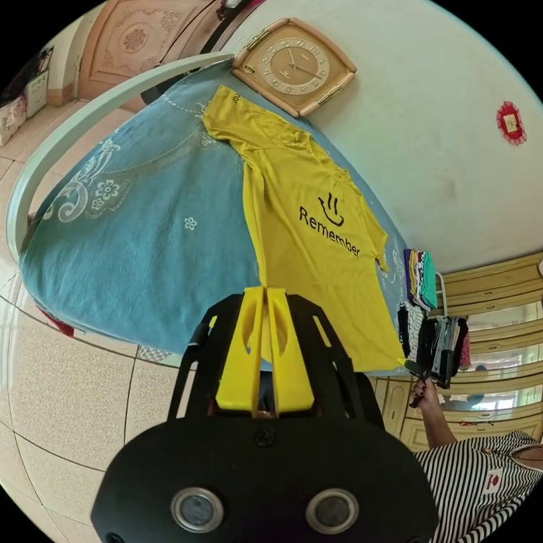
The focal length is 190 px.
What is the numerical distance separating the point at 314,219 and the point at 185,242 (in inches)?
16.38

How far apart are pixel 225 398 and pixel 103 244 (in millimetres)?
312

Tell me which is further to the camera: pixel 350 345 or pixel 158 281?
pixel 350 345

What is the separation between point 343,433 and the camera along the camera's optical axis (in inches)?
1.63

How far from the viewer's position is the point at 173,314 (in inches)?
10.74

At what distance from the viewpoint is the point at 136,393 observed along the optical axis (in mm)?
592

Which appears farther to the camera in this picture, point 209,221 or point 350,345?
point 350,345

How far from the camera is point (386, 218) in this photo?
1168 millimetres

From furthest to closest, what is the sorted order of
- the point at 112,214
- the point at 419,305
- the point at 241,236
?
the point at 419,305 > the point at 241,236 > the point at 112,214

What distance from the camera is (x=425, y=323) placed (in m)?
1.056

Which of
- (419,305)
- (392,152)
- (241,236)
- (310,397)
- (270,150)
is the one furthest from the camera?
(419,305)

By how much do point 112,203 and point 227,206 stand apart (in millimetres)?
229

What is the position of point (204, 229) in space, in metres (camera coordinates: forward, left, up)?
(0.345, 0.126, 0.082)

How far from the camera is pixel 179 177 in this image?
0.334 meters

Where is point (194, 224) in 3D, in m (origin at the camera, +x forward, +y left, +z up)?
(0.334, 0.143, 0.091)

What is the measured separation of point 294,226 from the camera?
0.512m

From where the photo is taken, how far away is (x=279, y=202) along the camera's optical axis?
1.553 ft

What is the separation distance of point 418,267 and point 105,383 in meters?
2.052

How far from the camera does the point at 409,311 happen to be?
0.940 metres

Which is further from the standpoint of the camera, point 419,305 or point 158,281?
point 419,305

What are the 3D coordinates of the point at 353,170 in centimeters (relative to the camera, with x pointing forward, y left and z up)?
(98.6, -48.3, 60.6)

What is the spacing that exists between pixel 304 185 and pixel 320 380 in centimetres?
63.8

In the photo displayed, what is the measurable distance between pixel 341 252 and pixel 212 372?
0.647m
